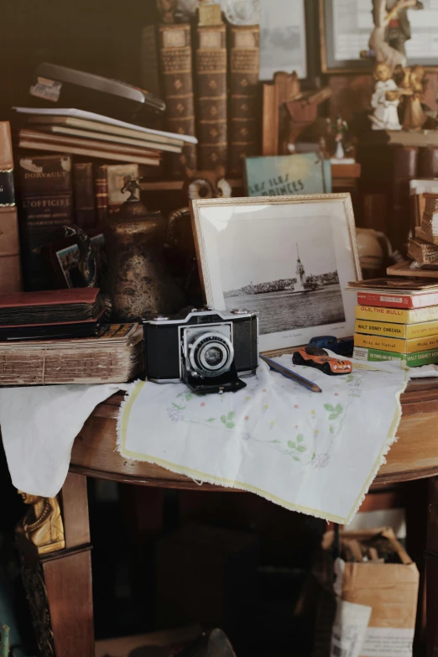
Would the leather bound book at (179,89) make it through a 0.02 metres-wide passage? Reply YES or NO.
NO

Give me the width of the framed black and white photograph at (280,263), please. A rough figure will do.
approximately 0.2 metres

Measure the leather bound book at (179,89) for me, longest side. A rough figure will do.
approximately 0.2 metres

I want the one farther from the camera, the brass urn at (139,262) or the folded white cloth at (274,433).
the brass urn

